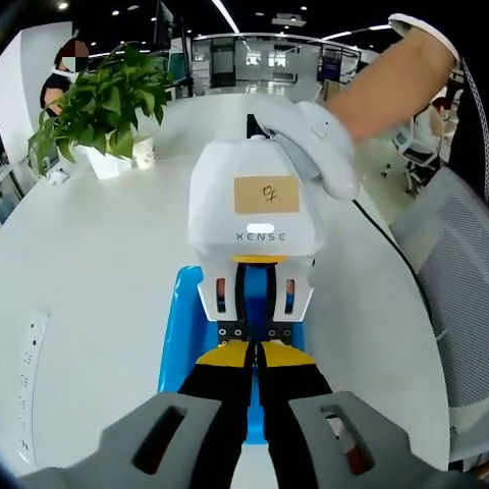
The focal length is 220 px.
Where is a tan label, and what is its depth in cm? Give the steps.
Pixel: (266, 193)
Endpoints: (234, 196), (298, 194)
Size in pixels = √((298 − 234)² + (196 − 194)²) = 64 px
Real size ≈ 2.6 cm
Depth = focal length × real size / size in pixels = 220 × 2.6 / 64 = 8.9 cm
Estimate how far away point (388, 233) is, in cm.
32.9
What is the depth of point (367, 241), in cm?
31.6
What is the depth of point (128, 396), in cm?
16.1
